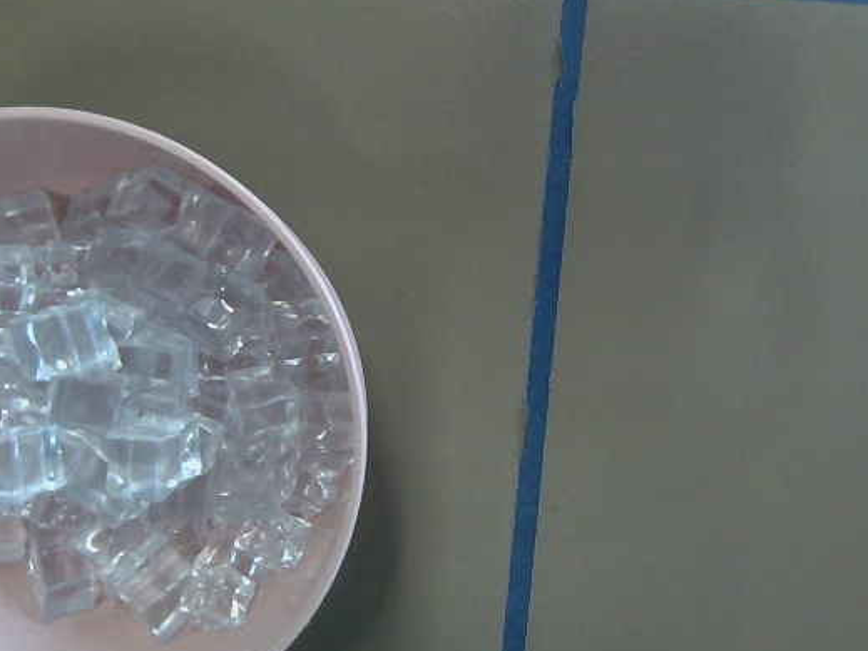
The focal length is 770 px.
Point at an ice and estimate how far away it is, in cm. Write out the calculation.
Location: (12, 218)
Opposite edges: (9, 195), (19, 241)
Size in the image = √((19 - 9)² + (241 - 195)²) = 47 px
Actual size ≈ 1.7 cm
Depth = focal length × actual size / size in the image = 770 × 1.7 / 47 = 27.9 cm
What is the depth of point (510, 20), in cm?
32.0
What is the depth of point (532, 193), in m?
0.33
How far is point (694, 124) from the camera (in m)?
0.32
